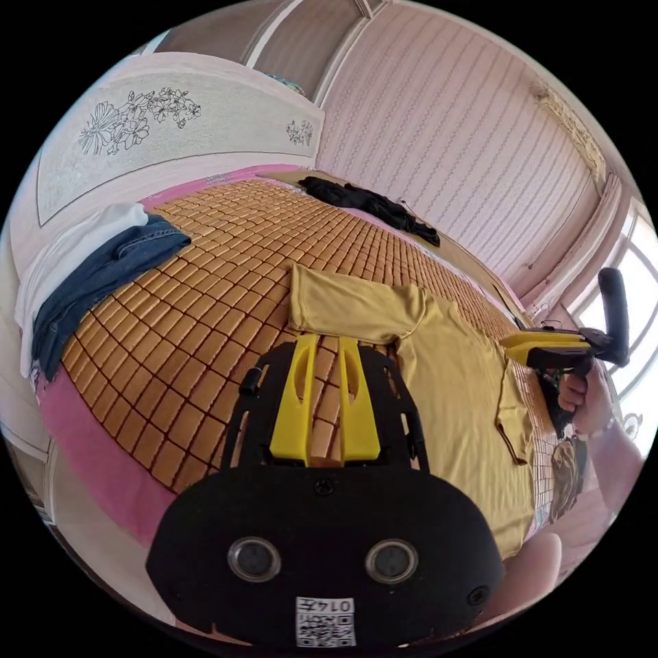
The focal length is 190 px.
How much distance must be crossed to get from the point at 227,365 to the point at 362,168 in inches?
73.93

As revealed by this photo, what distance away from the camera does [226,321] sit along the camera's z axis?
22.7 centimetres

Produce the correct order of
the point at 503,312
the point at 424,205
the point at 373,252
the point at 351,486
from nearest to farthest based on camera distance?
the point at 351,486 → the point at 373,252 → the point at 503,312 → the point at 424,205

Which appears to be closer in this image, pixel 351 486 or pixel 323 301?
pixel 351 486

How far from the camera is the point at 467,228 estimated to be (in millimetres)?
1380

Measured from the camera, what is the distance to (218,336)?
0.212 m

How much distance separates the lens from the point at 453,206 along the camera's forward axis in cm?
128.8

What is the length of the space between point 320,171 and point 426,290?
5.212 ft

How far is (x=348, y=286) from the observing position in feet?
1.159

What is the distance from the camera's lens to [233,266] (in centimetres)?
29.0

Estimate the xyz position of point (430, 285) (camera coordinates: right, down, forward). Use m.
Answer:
(0.293, -0.150, 0.521)

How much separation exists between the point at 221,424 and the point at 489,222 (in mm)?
2240

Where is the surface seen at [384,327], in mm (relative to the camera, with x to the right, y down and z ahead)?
(87, -13, 308)

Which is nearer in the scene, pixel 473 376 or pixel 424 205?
pixel 473 376

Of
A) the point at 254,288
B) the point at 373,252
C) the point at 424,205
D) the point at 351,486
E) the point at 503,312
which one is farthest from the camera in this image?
the point at 424,205

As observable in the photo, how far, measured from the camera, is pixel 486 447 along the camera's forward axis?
0.238 meters

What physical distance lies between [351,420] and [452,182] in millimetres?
2000

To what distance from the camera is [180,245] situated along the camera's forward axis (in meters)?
0.245

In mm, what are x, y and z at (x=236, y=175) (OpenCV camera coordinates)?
(-436, -726, 628)

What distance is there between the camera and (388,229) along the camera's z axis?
2.452 ft

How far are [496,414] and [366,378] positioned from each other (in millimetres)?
414

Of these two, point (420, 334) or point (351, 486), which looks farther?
point (420, 334)

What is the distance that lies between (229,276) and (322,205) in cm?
57.0
